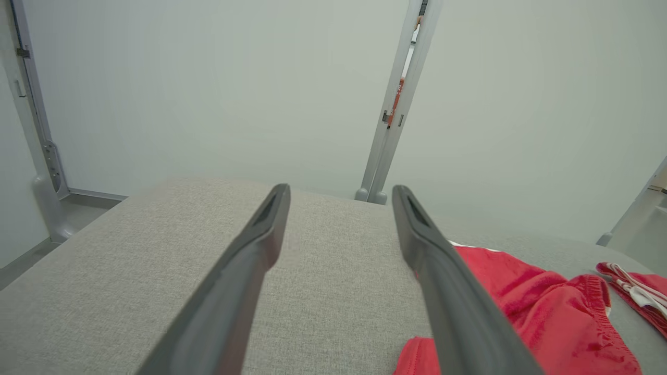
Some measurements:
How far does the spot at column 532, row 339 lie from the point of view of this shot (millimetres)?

250 millimetres

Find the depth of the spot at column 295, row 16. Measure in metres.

0.65 metres

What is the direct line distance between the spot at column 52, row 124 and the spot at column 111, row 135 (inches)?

7 inches

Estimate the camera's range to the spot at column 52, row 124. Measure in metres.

0.74 metres

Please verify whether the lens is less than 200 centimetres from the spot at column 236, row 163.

yep

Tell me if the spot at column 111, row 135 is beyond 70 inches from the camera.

nope

